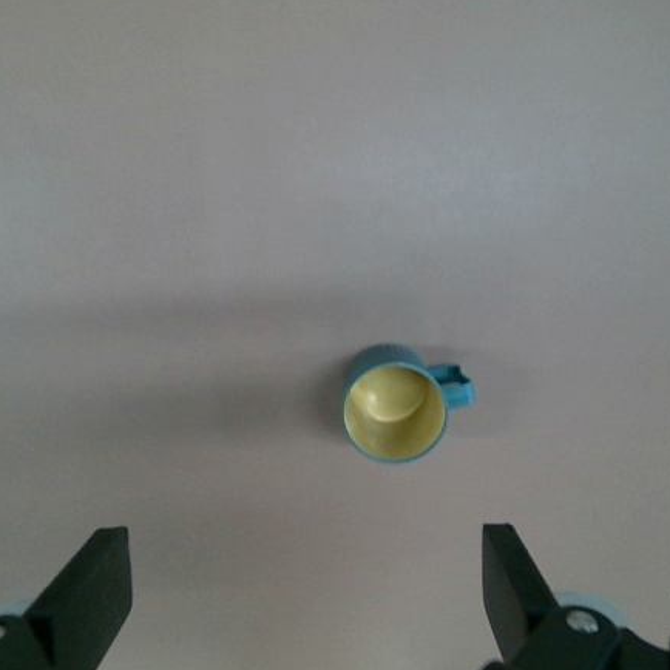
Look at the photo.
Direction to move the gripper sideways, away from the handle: left.
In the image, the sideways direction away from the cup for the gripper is left.
